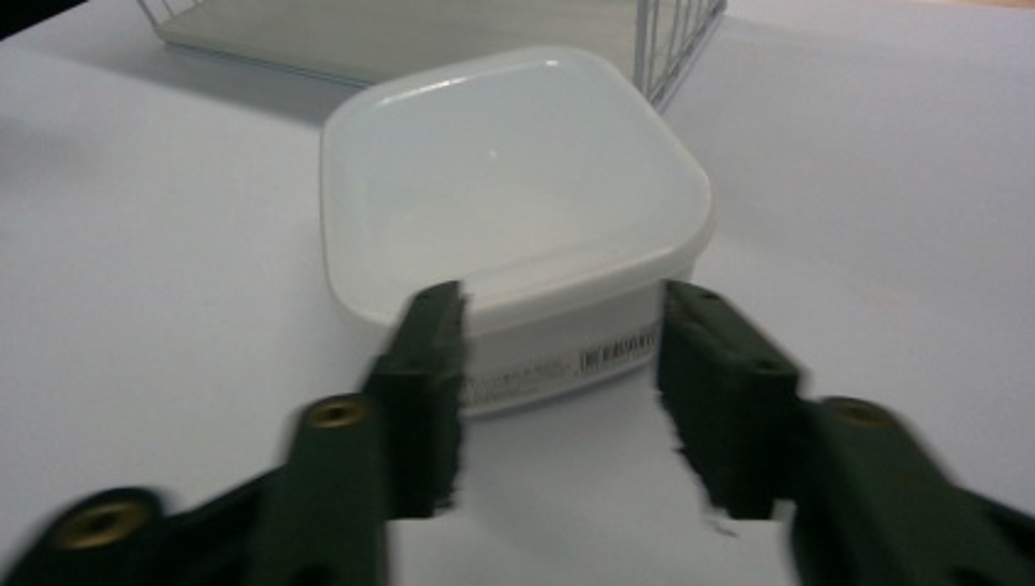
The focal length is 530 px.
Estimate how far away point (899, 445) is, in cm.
6.2
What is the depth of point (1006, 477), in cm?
15.3
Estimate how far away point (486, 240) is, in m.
0.15
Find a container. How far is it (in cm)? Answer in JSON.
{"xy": [516, 184], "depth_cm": 16.3}
